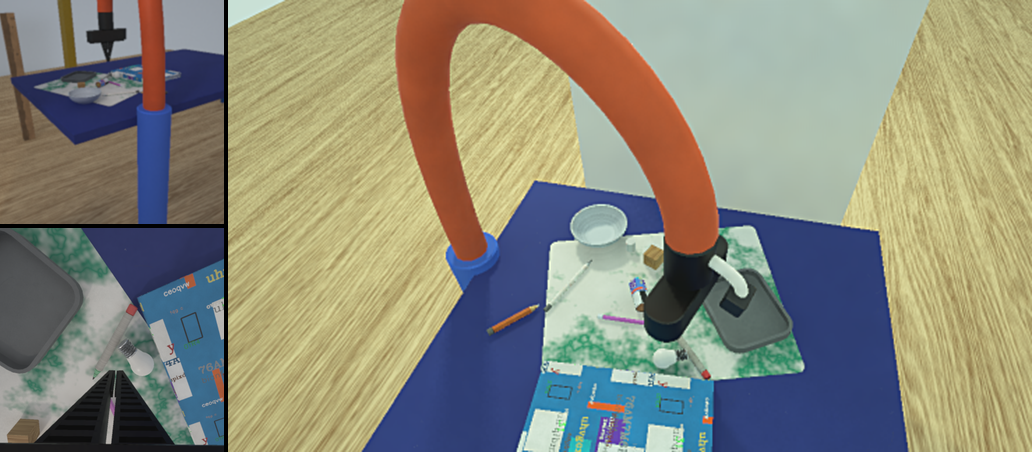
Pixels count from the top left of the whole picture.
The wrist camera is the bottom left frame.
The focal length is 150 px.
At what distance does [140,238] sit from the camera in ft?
0.50

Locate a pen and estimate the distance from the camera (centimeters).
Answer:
[115, 339], 17.3 centimeters

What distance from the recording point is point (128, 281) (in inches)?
6.49

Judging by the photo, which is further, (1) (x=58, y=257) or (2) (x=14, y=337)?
(2) (x=14, y=337)

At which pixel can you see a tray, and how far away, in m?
[20,299], 0.176 m

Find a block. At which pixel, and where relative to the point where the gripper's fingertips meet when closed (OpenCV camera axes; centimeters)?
[24,431], offset (-11.6, 9.2, 8.5)

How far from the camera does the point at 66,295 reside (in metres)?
0.17

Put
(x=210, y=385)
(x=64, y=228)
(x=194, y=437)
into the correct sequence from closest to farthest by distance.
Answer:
(x=64, y=228), (x=210, y=385), (x=194, y=437)

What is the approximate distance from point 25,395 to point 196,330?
23.4 centimetres

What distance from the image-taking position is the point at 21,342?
0.19 m

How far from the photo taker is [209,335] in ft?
0.53

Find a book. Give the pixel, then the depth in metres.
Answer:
[220, 344], 0.162 metres

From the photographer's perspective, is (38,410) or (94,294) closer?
(94,294)

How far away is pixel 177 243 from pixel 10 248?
171 mm

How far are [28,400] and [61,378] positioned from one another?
5.9 cm

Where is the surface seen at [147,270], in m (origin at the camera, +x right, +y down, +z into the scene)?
(0.039, -0.075, 0.160)

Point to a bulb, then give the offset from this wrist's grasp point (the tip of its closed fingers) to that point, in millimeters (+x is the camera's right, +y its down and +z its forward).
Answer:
(137, 358), offset (24, -7, 42)

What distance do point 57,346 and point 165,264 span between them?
156 mm

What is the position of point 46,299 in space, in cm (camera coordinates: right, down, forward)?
(-7.2, -4.4, 17.4)

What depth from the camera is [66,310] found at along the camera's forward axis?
6.91 inches

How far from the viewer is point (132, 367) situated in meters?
0.17

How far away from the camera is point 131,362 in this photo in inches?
6.58
